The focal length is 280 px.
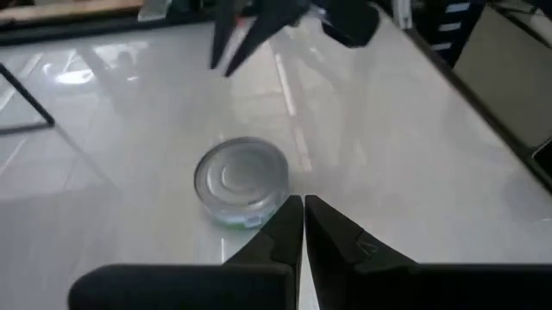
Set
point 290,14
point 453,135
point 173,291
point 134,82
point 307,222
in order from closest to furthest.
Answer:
point 173,291
point 307,222
point 290,14
point 453,135
point 134,82

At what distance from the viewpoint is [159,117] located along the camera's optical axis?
0.353 m

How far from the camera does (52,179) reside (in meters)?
0.299

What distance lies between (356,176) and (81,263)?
0.264m

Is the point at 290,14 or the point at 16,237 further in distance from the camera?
the point at 16,237

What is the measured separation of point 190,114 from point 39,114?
0.680ft

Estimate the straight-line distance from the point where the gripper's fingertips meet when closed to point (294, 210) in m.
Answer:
0.021

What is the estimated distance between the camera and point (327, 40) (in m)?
0.453

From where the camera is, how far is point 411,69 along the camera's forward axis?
39.4cm

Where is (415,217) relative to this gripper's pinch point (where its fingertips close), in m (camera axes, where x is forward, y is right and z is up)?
(0.143, 0.114, -0.035)

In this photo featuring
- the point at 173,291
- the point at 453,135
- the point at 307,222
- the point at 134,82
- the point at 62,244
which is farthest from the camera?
the point at 134,82

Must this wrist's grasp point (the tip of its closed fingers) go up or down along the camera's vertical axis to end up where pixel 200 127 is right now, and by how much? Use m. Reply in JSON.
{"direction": "up", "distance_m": 0.055}

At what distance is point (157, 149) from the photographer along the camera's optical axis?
31.9 cm

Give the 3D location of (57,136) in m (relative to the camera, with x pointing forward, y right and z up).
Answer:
(0.340, -0.272, 0.026)

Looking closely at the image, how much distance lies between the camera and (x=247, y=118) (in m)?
0.346

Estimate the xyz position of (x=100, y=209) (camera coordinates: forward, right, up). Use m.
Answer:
(0.272, -0.175, -0.051)

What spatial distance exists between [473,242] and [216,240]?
22.1cm

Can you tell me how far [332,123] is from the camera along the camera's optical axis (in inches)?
13.13

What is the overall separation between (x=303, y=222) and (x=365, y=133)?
259mm

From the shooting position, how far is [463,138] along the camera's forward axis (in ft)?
1.012

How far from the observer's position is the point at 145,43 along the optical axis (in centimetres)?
47.2

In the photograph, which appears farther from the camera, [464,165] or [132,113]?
[132,113]

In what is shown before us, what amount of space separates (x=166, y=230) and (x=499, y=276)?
0.861 feet

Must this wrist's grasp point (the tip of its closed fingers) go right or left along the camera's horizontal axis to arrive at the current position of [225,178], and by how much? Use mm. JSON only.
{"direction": "left", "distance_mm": 57}

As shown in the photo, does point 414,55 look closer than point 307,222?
No

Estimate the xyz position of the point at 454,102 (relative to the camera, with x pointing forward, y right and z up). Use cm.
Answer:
(34.6, 22.0, 6.9)

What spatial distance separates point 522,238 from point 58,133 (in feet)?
1.652
